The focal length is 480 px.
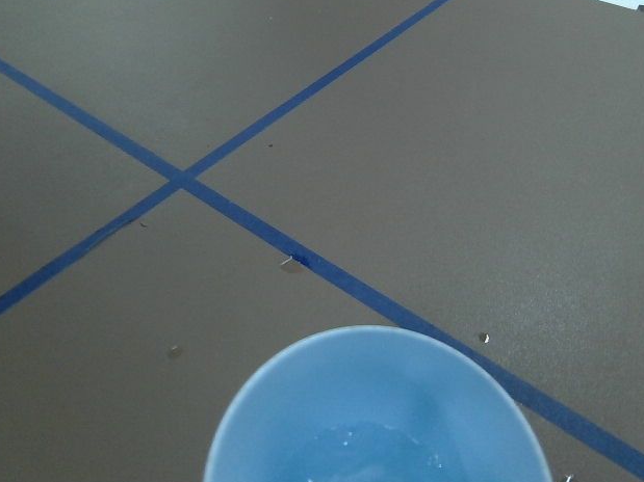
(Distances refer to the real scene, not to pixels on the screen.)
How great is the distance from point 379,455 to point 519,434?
6.3 centimetres

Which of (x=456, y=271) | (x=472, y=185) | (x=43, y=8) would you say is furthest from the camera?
(x=43, y=8)

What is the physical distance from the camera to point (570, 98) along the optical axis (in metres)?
0.34

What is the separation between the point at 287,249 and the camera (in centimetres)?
25.4

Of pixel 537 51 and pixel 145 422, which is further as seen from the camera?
pixel 537 51

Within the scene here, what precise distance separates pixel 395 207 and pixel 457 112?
0.337 feet

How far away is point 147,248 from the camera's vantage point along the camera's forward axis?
0.26m

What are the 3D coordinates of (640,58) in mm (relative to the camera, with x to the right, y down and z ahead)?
(248, -142, 370)

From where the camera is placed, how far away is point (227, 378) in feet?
0.68

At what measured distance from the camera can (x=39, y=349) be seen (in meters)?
0.22

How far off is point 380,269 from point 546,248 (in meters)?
0.09

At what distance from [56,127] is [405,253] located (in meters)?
0.25

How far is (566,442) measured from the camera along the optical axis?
189mm

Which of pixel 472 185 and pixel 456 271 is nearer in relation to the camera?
pixel 456 271

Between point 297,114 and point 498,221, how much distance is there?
0.15 m

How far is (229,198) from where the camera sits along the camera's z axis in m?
0.28

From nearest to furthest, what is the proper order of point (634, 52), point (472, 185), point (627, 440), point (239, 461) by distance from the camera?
point (239, 461), point (627, 440), point (472, 185), point (634, 52)

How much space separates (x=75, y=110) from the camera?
33.6 cm

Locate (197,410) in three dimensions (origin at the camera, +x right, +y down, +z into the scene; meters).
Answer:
(-0.052, 0.071, 0.199)

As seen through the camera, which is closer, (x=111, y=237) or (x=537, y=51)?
(x=111, y=237)

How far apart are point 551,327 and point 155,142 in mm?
255

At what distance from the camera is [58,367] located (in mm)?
213

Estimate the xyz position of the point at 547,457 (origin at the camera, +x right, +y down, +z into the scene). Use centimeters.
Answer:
(8.7, 8.4, 18.6)
